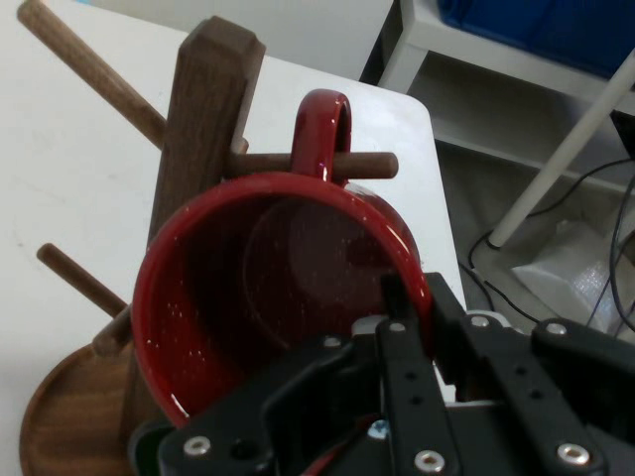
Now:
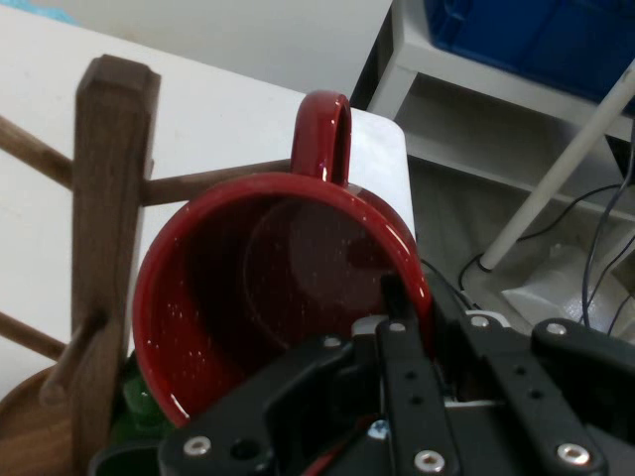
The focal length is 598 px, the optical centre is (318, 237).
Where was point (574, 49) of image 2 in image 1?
[585, 24]
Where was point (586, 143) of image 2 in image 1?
[596, 119]
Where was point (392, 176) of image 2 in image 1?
[420, 154]
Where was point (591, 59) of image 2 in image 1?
[601, 34]
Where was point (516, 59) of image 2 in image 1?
[526, 35]
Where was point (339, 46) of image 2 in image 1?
[351, 25]
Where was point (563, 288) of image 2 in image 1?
[572, 263]
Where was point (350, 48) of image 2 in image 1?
[361, 27]
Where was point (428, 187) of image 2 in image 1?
hidden
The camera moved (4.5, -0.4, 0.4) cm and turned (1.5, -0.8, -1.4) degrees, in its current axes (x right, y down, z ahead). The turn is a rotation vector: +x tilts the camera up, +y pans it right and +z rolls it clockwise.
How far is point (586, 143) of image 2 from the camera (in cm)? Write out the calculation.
Match in image 1: (596, 119)
Lens distortion: small
Without the rotation = (596, 119) rotated by (-1.5, 0.8, 1.4) degrees = (608, 141)
Parallax in x = 608 - 586 = 22 px
Pixels from centre = 608 - 318 = 290 px
Depth = (focal length · move right - pixels from centre · move ahead) / parallax = (598 · 4.5 - 290 · 0.4) / 22 = (2691 - 116) / 22 = 2575 / 22 = 117.0 cm
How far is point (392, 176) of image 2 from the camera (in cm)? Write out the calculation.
Match in image 1: (420, 154)
Lens distortion: small
Without the rotation = (420, 154) rotated by (-1.5, 0.8, 1.4) degrees = (430, 172)
Parallax in x = 430 - 392 = 38 px
Pixels from centre = 430 - 318 = 112 px
Depth = (focal length · move right - pixels from centre · move ahead) / parallax = (598 · 4.5 - 112 · 0.4) / 38 = (2691 - 44.8) / 38 = 2646.2 / 38 = 69.6 cm
